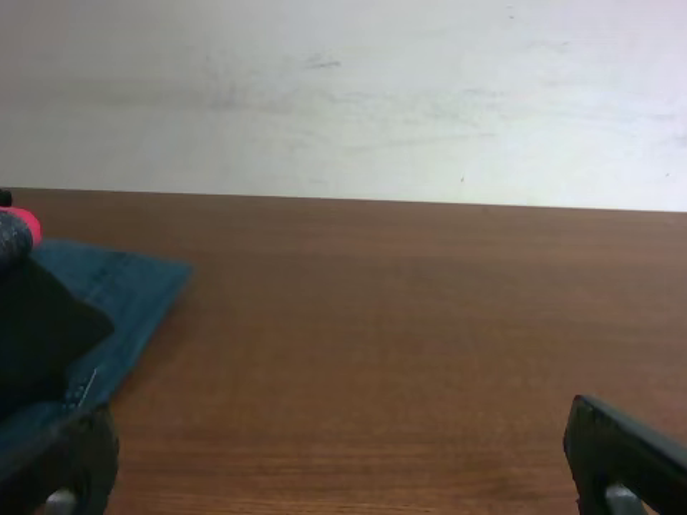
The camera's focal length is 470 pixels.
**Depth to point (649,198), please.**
61.8 centimeters.

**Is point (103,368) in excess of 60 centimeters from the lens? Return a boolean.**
False

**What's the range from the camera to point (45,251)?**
39.5 centimeters.

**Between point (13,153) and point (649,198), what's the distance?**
86.0 centimeters.

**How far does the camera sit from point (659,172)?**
59.9 centimeters.

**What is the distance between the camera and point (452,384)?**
34.0 centimeters.

